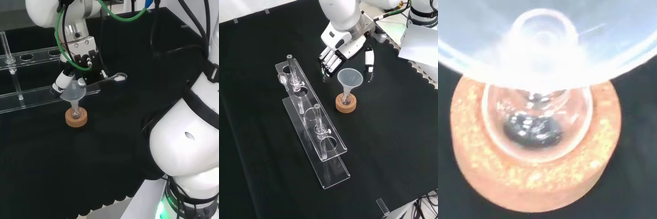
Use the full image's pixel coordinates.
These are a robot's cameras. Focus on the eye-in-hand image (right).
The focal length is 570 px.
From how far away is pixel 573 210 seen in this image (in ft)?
0.894

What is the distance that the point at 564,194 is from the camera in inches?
10.08

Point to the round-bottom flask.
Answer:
(535, 121)

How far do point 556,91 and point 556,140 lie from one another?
0.028m

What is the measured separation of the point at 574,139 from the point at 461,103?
5.4 centimetres

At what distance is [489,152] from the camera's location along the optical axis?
0.252 meters

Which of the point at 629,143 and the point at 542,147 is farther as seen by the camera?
the point at 629,143

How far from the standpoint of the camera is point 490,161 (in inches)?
9.87

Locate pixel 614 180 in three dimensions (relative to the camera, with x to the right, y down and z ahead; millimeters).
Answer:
(33, 35, 282)

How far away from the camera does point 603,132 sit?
263mm

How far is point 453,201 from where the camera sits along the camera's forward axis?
10.55 inches

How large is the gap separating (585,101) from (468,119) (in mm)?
54

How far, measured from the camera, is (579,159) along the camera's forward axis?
256 millimetres

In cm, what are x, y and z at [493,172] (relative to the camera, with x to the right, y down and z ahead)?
(-2.3, 2.8, 24.9)

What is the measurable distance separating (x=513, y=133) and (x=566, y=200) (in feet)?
0.136

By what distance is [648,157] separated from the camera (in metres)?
0.290
